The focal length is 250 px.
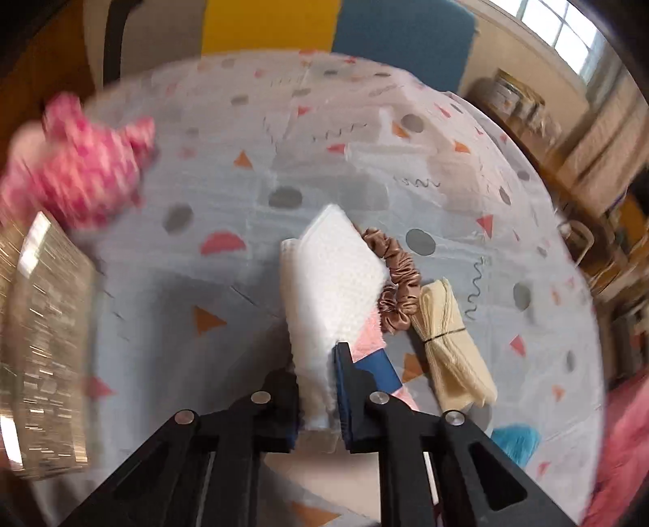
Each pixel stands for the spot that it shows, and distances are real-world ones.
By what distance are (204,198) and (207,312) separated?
10.9 centimetres

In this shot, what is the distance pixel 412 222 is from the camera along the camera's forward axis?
0.219 meters

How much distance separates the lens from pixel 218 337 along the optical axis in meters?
0.154

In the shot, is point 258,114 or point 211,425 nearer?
point 211,425

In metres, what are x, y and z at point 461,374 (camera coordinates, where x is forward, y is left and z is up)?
(0.139, -0.096, -0.061)

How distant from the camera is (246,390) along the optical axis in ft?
0.470

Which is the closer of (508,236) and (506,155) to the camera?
(508,236)

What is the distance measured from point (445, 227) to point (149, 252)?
27.2 cm

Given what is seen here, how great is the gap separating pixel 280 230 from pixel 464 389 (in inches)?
7.14

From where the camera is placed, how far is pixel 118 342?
0.442ft

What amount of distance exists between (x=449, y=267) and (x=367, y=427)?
0.185 meters

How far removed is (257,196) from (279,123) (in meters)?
0.138

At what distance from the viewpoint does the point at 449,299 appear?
168 millimetres

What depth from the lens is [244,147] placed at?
239 millimetres

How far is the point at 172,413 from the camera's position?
12.6 cm

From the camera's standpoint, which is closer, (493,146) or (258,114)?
(258,114)

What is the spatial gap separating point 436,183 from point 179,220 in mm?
261

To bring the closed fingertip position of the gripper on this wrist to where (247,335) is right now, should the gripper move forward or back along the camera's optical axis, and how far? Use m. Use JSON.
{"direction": "forward", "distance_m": 0.029}

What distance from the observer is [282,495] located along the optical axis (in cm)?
11.6

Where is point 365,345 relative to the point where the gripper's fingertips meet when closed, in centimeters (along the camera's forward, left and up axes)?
(0.4, -2.4, 0.2)

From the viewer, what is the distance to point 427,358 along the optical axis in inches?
6.32

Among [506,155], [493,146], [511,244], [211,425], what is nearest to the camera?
[211,425]

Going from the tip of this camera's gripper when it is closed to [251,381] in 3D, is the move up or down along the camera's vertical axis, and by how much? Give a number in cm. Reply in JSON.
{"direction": "down", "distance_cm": 2.6}

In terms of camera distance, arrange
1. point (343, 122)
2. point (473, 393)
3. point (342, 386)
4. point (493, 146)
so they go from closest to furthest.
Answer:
point (342, 386)
point (473, 393)
point (343, 122)
point (493, 146)

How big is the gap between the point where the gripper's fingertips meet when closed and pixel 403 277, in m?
0.071

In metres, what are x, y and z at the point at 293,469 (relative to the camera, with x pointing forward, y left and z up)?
(0.124, 0.016, -0.117)

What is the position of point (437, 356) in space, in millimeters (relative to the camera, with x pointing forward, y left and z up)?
(155, -82, -51)
